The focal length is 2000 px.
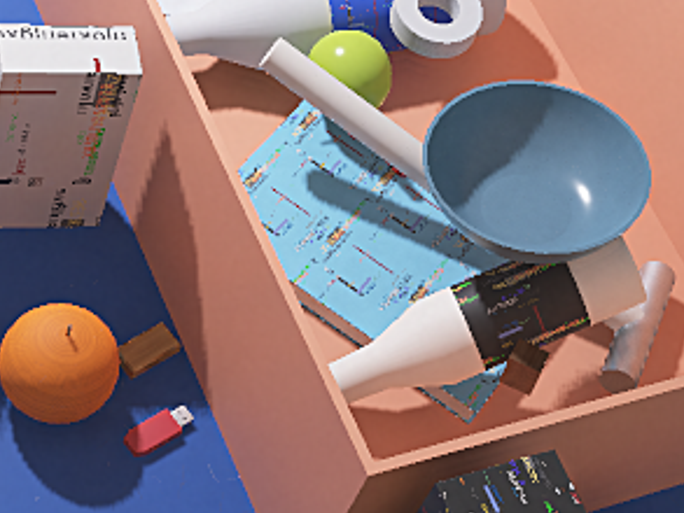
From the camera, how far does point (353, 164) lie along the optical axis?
1.435 metres

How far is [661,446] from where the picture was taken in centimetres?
129.0

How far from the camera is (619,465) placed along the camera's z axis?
1287mm

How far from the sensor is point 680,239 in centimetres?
148.4

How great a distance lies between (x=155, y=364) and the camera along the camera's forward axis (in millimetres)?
1318

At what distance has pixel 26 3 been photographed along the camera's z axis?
1.465m

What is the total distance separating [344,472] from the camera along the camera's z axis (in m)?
1.144
